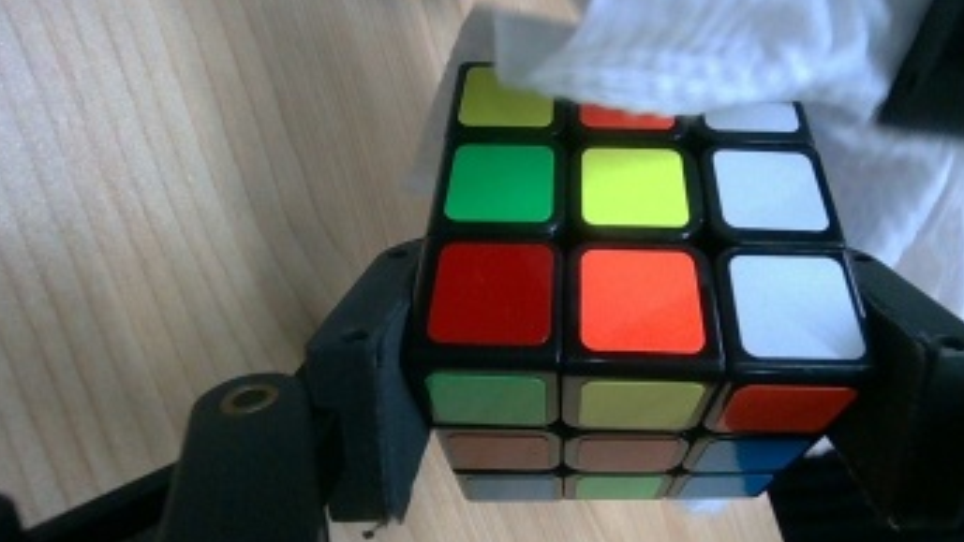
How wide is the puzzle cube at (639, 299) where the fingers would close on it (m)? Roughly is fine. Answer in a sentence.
The estimated width of the puzzle cube at (639, 299) is 0.05 m.
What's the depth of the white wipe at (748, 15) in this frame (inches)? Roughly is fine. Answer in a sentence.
The white wipe at (748, 15) lies at roughly 4 in from the camera.
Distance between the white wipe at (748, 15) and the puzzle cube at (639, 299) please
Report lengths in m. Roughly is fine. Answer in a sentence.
The distance separating the white wipe at (748, 15) and the puzzle cube at (639, 299) is roughly 0.05 m.
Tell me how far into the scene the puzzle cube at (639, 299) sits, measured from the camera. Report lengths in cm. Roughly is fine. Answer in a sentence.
Looking through the camera, the puzzle cube at (639, 299) is about 7 cm away.
